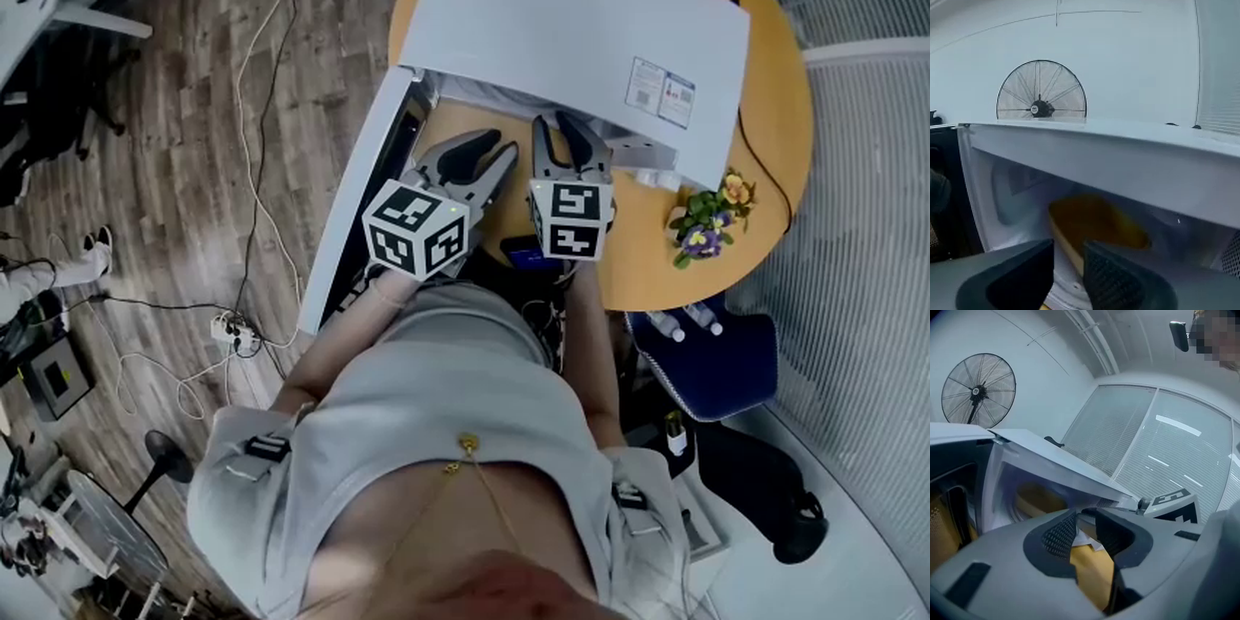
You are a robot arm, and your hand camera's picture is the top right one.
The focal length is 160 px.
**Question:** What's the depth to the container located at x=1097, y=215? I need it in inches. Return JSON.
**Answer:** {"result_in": 11.0}

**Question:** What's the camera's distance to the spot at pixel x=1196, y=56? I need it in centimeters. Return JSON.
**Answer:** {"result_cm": 116.0}

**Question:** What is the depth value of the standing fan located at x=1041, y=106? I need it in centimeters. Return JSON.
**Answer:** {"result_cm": 123.1}

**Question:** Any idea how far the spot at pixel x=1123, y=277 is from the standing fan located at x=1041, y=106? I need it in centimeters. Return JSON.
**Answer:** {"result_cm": 130.4}

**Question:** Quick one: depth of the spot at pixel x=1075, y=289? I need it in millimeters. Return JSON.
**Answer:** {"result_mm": 165}

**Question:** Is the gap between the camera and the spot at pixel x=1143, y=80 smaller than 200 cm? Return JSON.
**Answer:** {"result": true}

